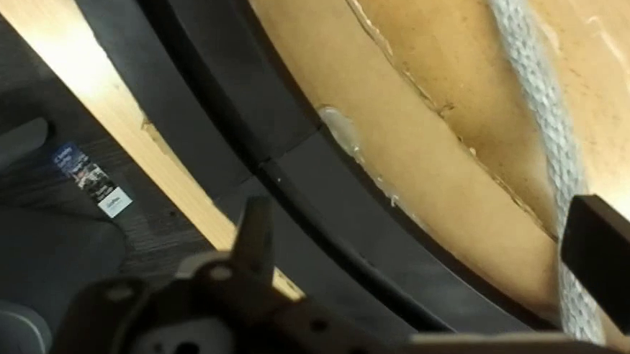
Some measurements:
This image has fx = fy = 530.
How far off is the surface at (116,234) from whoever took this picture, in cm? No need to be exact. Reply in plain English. The z-distance from the camera to the surface at (116,234) is 128 cm.
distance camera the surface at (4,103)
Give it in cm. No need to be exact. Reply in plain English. The camera sees the surface at (4,103) at a depth of 121 cm.
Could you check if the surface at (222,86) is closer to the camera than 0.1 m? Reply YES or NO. NO.
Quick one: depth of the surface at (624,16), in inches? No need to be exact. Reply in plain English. Relative to the camera, the surface at (624,16) sits at a depth of 10 in.
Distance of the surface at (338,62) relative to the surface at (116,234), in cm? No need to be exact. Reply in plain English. The segment joining the surface at (116,234) and the surface at (338,62) has a length of 115 cm.
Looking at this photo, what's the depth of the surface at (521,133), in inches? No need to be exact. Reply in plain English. From the lens, the surface at (521,133) is about 11 in away.
